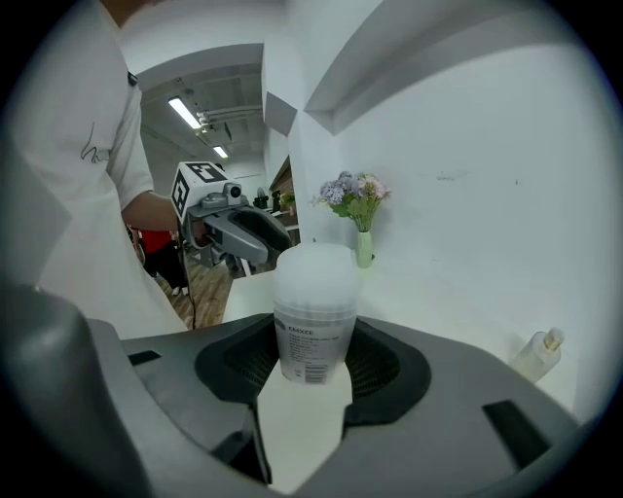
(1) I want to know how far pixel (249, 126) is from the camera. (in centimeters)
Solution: Its depth is about 323.7 cm.
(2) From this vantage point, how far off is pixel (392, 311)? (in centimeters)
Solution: 29.7 cm, roughly.
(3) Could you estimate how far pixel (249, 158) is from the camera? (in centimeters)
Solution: It's roughly 475.5 cm from the lens.
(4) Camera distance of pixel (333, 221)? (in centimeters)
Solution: Looks like 85.9 cm.
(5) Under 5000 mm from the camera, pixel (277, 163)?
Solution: yes
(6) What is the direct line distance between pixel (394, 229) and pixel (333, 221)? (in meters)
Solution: About 0.416 m.
